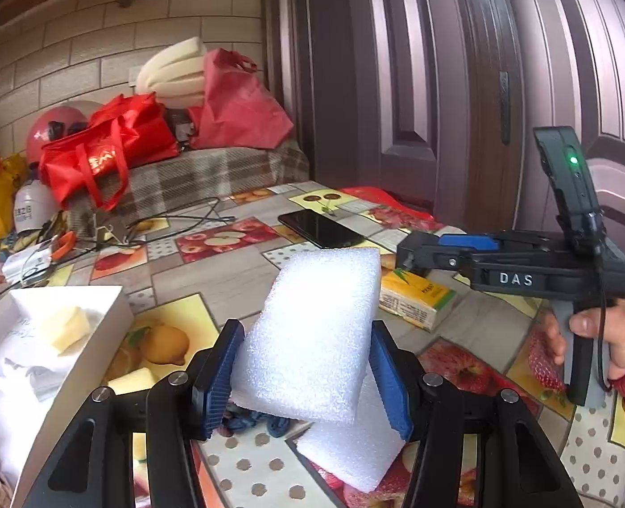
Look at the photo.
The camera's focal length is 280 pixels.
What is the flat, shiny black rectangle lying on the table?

A smartphone

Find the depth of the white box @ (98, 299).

approx. 22.4 cm

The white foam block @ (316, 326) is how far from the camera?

approx. 10.3 cm

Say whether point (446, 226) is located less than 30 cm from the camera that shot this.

no

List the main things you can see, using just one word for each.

Foam, phone, boxes, bags, tablecloth, grippers, hand, cables

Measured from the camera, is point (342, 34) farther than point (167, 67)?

yes

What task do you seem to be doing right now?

Picking up a white foam block

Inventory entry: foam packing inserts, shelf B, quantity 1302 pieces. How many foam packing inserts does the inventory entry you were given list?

The entry lists 1302 pieces.

